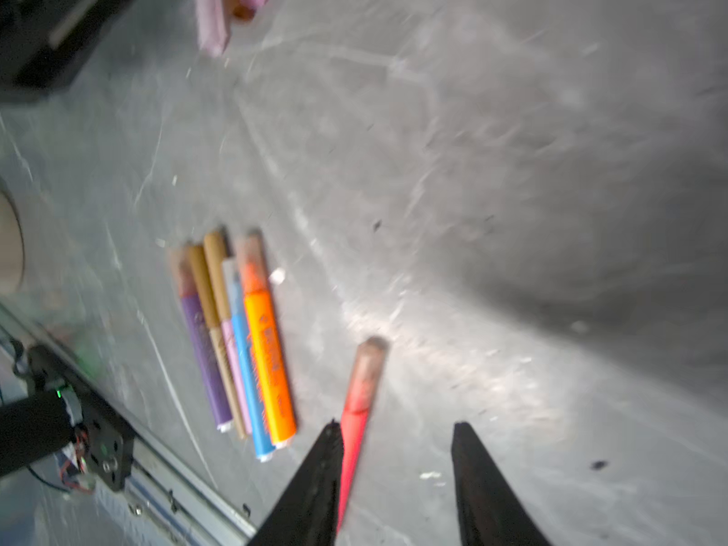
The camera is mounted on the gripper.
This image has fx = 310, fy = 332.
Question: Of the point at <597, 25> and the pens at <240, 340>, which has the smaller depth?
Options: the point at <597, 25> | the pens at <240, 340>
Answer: the point at <597, 25>

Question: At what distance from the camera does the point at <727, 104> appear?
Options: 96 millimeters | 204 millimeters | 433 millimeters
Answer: 96 millimeters

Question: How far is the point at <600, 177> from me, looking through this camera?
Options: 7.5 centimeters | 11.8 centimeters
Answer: 11.8 centimeters

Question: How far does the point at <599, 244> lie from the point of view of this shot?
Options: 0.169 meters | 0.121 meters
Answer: 0.121 meters

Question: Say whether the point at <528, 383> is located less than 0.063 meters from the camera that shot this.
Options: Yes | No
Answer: No

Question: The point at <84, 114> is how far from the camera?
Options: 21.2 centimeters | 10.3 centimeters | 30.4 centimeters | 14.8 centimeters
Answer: 30.4 centimeters

